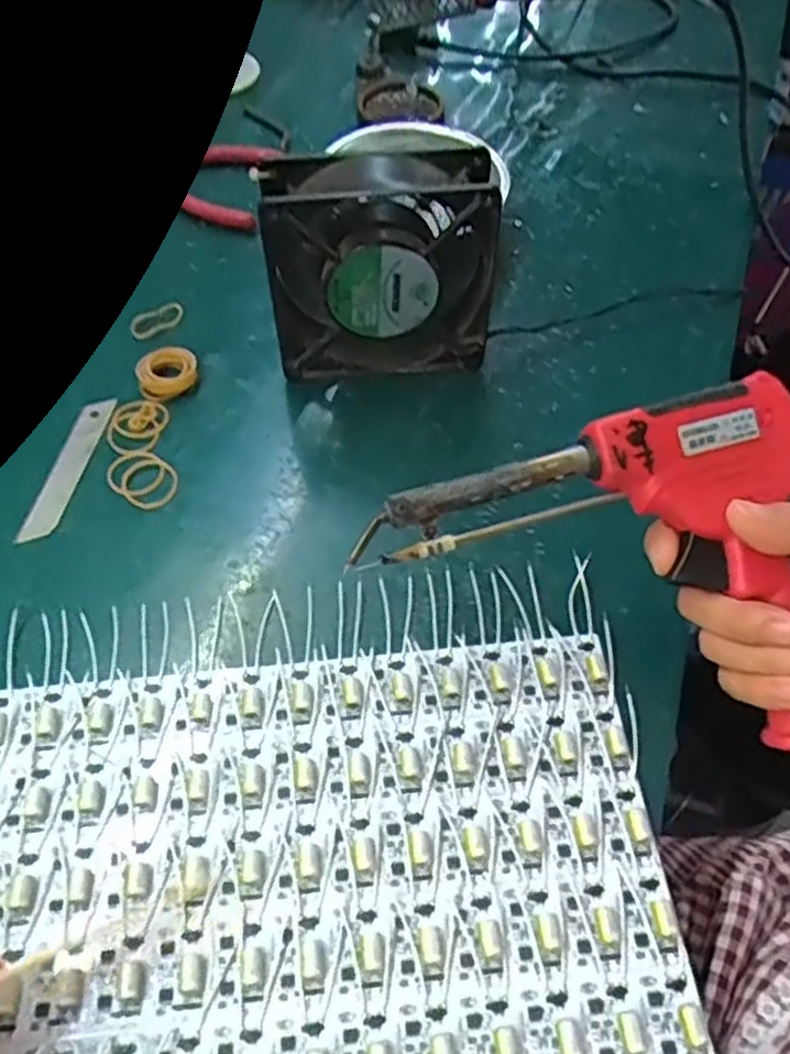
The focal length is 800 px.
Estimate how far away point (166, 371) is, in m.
0.471
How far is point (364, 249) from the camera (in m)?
0.424
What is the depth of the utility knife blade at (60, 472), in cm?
44.3
